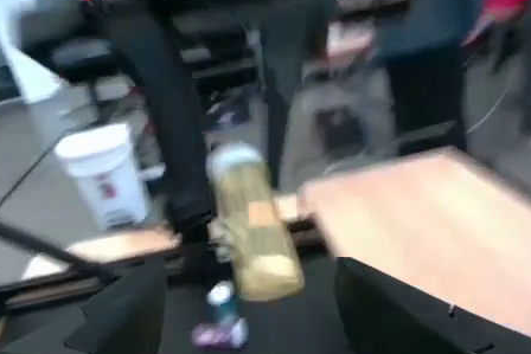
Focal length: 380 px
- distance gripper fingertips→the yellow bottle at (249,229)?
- 6.1 cm
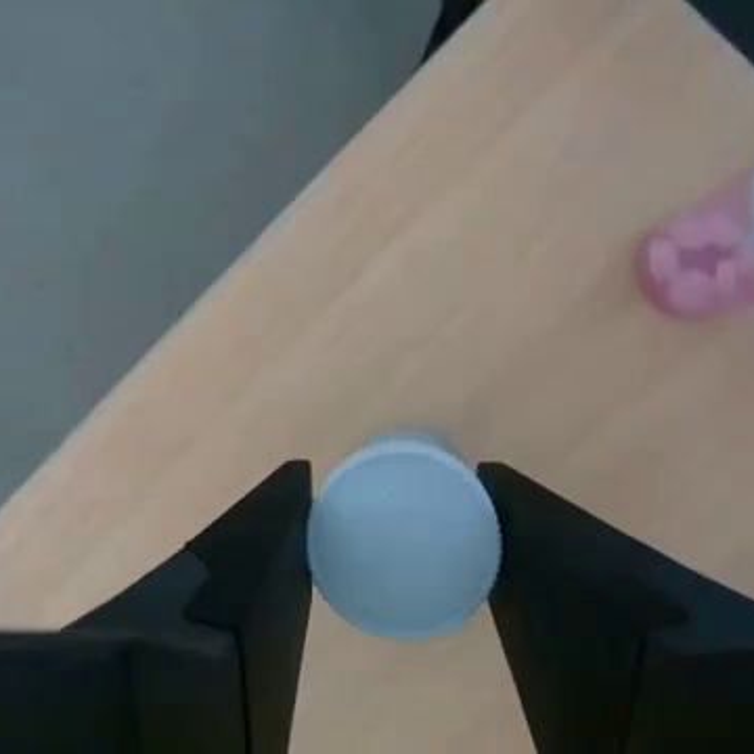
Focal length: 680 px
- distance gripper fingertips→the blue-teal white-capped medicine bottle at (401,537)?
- 2.6 cm
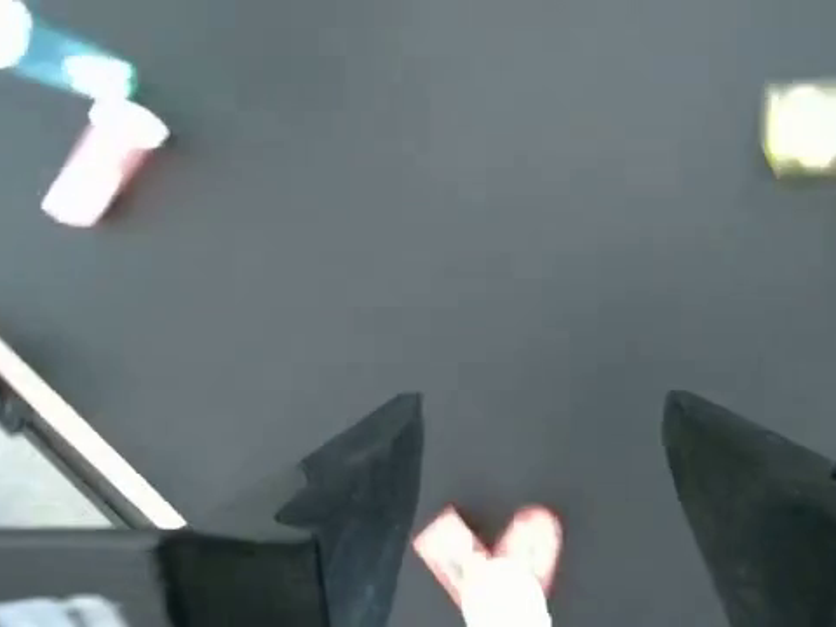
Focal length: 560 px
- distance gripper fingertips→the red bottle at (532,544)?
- 13.7 cm
